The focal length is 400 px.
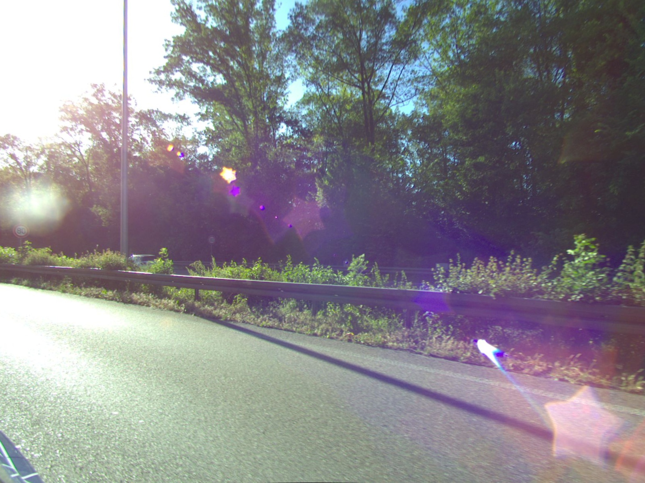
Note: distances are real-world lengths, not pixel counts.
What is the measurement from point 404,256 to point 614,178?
11.8 meters

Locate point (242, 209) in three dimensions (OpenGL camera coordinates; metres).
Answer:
(-6.63, 2.59, -33.43)

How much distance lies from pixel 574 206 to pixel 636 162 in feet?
9.90

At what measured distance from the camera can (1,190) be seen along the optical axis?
239 ft

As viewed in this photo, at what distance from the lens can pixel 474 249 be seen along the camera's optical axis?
2244 cm

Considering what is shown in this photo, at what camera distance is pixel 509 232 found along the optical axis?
70.6 feet

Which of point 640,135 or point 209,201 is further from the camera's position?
point 209,201

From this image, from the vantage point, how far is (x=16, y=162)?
7395 centimetres

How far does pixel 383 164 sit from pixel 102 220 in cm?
3818

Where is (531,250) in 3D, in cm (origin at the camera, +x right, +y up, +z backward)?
(1012, -43, -1968)

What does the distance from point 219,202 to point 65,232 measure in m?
31.0

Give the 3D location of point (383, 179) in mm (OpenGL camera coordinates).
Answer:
(4113, 4073, -27300)

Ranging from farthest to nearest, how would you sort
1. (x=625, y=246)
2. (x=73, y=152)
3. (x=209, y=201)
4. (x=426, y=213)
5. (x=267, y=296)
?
(x=73, y=152) > (x=209, y=201) > (x=426, y=213) > (x=625, y=246) > (x=267, y=296)

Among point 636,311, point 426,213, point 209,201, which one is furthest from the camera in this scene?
point 209,201

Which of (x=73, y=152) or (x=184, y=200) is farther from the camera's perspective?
(x=73, y=152)

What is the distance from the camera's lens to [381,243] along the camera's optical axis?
26.3 metres

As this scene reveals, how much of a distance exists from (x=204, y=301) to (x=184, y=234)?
31379mm

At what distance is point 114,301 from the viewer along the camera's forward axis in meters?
11.2

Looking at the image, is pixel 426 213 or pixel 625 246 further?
pixel 426 213

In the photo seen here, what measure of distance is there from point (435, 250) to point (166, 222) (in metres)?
27.6

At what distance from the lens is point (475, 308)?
561cm

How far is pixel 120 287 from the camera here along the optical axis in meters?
13.1

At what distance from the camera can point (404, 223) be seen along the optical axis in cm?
2570
